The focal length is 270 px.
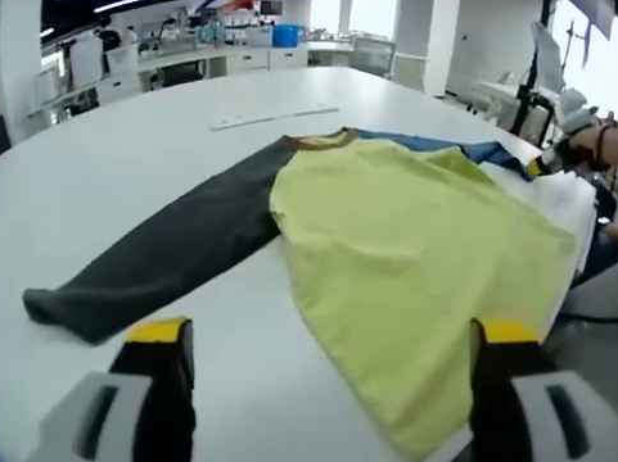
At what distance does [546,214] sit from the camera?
1.012 ft

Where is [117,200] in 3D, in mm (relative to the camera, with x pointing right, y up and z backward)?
(-268, 36, -307)

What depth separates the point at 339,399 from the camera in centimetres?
15.5

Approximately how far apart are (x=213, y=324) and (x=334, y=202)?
18.8 cm

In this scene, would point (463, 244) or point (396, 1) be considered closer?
point (463, 244)

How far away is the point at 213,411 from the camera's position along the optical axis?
144 mm

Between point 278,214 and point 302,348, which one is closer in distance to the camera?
point 302,348

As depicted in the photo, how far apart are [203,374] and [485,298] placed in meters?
0.244

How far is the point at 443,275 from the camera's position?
9.13 inches

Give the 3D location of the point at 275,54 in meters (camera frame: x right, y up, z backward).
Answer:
(-0.341, 1.628, -2.122)

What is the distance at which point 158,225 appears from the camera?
27.1cm

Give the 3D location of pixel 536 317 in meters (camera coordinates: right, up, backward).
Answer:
(0.220, -0.092, -0.186)

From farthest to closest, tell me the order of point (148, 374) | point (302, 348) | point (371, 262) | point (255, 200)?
1. point (255, 200)
2. point (371, 262)
3. point (302, 348)
4. point (148, 374)

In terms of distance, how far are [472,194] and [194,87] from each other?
91.1 centimetres

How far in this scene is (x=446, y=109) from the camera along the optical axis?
689mm

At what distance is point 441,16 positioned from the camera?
2.913 metres

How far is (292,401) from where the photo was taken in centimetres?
15.4

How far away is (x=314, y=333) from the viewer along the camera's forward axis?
0.194 meters

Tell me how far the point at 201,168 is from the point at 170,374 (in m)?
0.348

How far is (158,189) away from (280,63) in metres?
2.404

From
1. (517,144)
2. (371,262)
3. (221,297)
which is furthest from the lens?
(517,144)

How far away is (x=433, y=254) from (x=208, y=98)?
71.6 cm

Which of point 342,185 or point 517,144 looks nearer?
point 342,185
